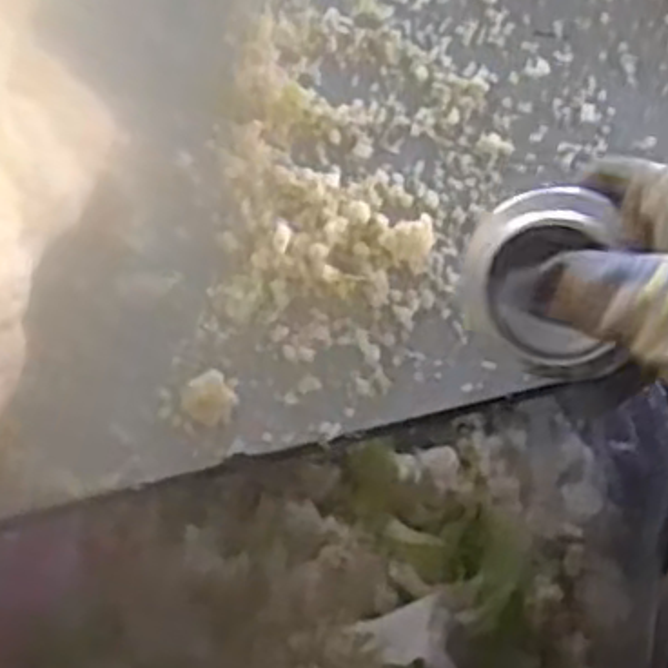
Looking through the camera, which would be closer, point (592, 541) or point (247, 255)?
point (247, 255)

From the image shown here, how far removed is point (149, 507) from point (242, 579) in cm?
7.9

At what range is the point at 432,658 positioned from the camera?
58.6 cm

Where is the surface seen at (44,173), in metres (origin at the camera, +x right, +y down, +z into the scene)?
(-0.090, -0.050, 0.358)

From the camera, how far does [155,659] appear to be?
0.630 meters

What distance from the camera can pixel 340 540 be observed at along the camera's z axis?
0.655 metres

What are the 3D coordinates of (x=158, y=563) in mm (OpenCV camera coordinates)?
(-96, 125, 649)

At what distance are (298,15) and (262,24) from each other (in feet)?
0.048

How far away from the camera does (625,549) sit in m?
0.654

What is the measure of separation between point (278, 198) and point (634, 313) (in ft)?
0.479

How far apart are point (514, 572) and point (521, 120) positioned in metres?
0.303

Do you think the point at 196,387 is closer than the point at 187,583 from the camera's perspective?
Yes

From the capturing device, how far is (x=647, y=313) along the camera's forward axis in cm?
32.8

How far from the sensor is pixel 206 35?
17.18 inches

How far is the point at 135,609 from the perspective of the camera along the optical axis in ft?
2.093

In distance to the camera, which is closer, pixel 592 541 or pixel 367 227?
pixel 367 227

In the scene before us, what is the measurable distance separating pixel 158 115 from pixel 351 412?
0.132 metres

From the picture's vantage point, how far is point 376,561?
2.110 feet

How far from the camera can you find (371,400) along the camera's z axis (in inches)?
16.14

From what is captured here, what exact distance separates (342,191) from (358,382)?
0.231 ft

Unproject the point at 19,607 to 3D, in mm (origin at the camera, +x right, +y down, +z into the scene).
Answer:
(-168, 145, 635)
